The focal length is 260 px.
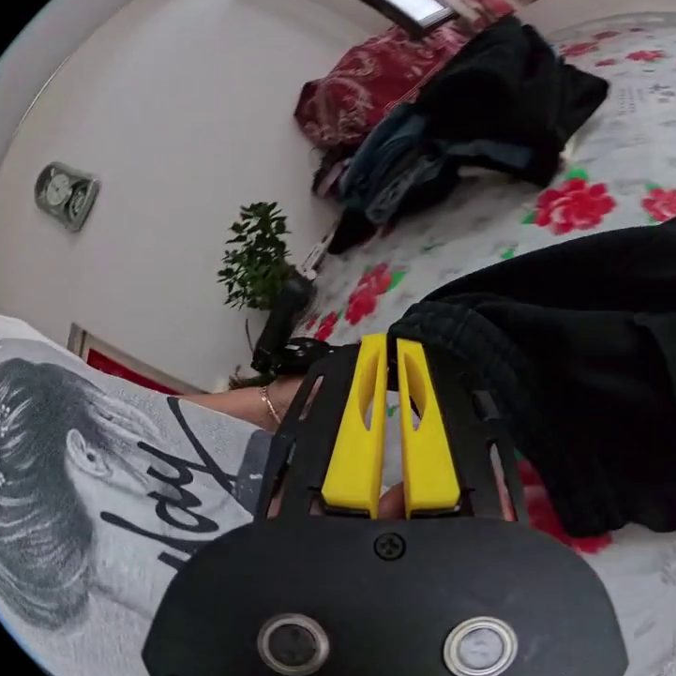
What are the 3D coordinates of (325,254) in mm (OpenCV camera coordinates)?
(-72, -444, 1371)

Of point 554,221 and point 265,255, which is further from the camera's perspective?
point 265,255

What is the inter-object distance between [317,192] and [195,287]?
81.0 cm

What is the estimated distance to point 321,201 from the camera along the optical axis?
138.5 centimetres

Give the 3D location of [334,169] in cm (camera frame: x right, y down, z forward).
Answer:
(-4.3, -82.2, 114.4)

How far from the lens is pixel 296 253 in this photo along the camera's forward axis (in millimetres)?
1406

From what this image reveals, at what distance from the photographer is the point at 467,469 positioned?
0.059 metres

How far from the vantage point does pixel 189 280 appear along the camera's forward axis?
125.2 centimetres

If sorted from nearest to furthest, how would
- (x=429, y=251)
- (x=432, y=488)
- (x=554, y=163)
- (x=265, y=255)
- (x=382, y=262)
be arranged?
(x=432, y=488)
(x=554, y=163)
(x=429, y=251)
(x=382, y=262)
(x=265, y=255)

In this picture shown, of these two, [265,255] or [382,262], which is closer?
[382,262]

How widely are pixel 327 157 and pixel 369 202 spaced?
705 mm

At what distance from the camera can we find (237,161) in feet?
3.803

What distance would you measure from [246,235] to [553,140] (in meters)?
1.003

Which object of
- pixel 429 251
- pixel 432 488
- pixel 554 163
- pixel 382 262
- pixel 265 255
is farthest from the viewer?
pixel 265 255

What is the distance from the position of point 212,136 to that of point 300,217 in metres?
0.666

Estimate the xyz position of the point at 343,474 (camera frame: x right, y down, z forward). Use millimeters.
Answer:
(1, 36, 64)

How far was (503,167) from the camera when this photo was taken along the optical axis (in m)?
0.391

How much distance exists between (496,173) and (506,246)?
0.249 metres

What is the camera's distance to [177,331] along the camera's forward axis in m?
1.287

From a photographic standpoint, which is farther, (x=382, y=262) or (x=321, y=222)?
(x=321, y=222)

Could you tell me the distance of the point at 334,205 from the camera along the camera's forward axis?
1.418m

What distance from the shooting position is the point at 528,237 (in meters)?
0.338
